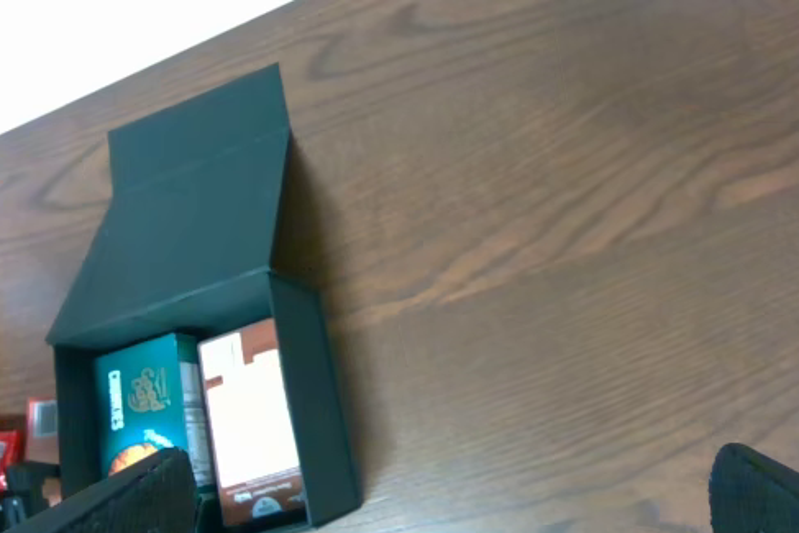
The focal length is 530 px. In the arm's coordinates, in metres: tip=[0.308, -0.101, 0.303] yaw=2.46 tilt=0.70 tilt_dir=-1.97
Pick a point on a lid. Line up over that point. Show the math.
Lid: pixel (184, 236)
Spot straight below the gripper: (544, 438)
Error right in the image: about -0.284 m
Error up in the image: about 0.158 m
Image right, in the arm's axes = (cos(yaw), sin(yaw)) = (cos(2.46), sin(2.46)) = (-0.777, 0.630)
Image up, in the arm's axes = (-sin(yaw), cos(yaw)) = (-0.630, -0.777)
Move = error right * image right + error up * image up = -0.284 * (-0.777, 0.630) + 0.158 * (-0.630, -0.777) = (0.121, -0.302) m
Target = tip + move = (0.308, -0.101) + (0.121, -0.302) = (0.429, -0.403) m
Length of the move = sqrt(0.121^2 + (-0.302)^2) = 0.325 m
Lined up to begin with (within 0.02 m)? 0.325 >= 0.02, so no
